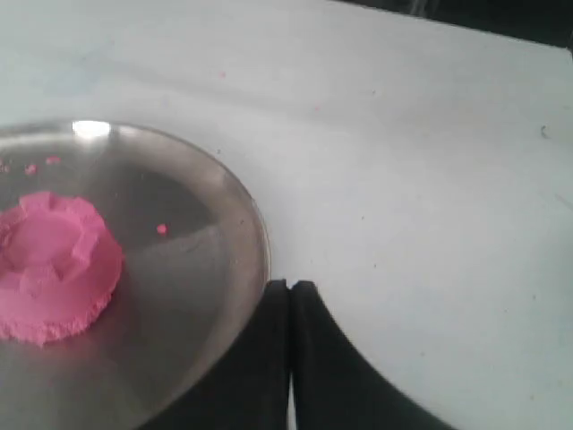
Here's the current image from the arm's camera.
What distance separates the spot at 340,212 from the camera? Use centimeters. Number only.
31.8
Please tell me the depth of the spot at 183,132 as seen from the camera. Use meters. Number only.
0.364
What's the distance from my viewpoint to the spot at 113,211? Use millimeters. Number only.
293
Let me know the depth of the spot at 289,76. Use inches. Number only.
17.6
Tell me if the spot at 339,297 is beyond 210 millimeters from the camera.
yep
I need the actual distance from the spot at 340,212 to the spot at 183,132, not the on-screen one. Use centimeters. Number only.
14.8
